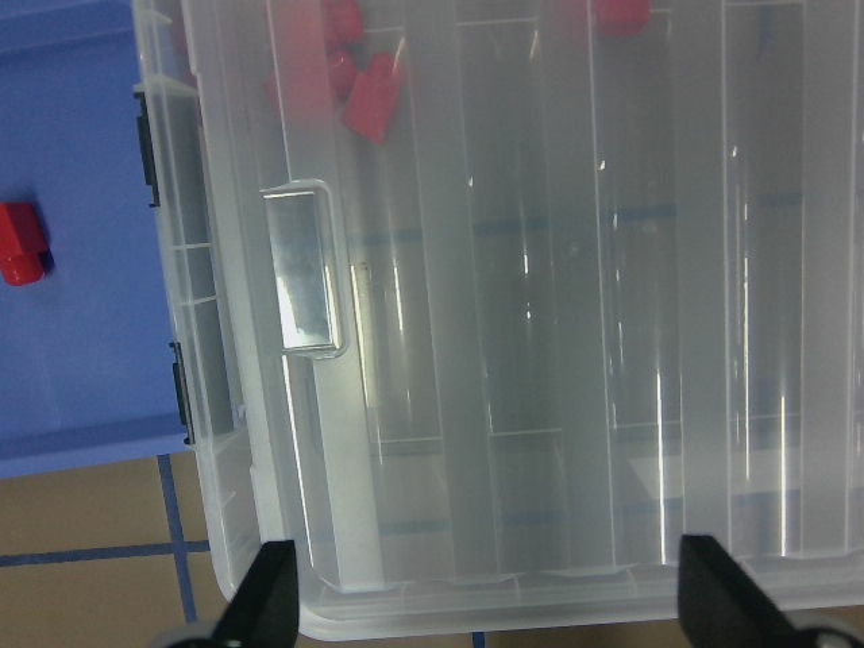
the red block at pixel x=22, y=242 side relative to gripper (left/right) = left
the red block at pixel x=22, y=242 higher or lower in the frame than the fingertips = higher
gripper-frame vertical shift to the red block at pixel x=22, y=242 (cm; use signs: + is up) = 8.5
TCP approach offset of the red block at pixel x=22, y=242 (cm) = 29.7
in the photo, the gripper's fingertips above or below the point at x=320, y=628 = above
